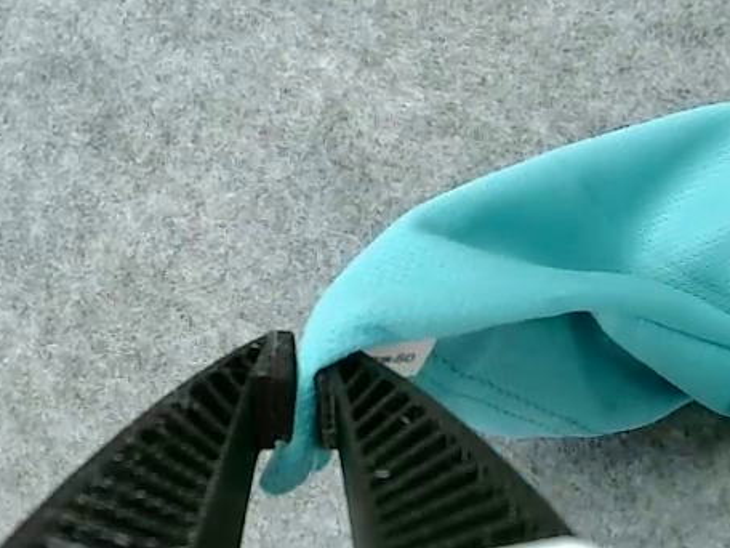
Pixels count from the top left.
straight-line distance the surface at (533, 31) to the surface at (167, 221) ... 4.8 in
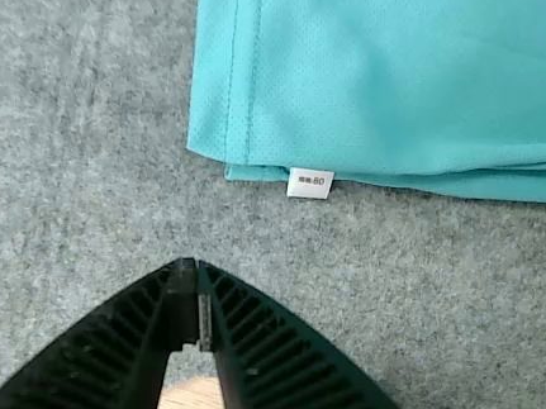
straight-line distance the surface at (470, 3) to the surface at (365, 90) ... 1.7 in
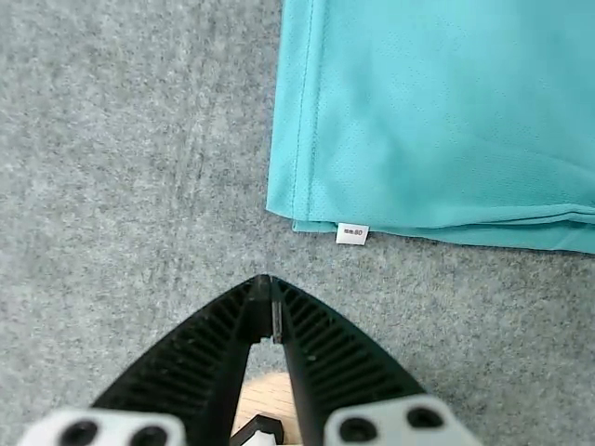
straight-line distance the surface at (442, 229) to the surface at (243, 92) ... 4.5 in
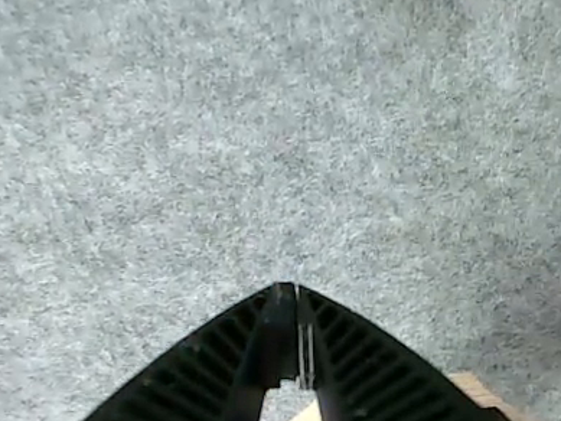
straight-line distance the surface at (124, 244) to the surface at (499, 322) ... 5.2 in
